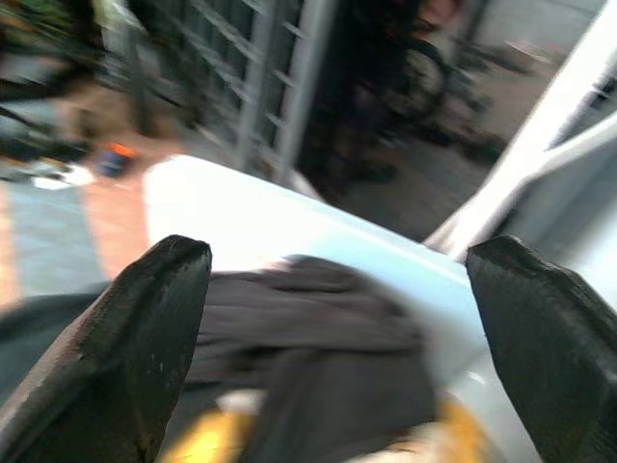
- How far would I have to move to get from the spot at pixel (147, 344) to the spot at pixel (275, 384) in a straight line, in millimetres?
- Around 176 mm
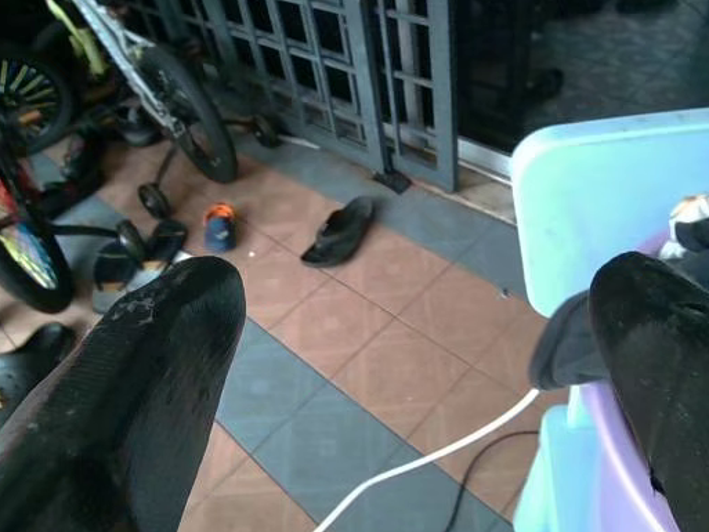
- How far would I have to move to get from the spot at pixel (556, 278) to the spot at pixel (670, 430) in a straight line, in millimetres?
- Around 399 mm
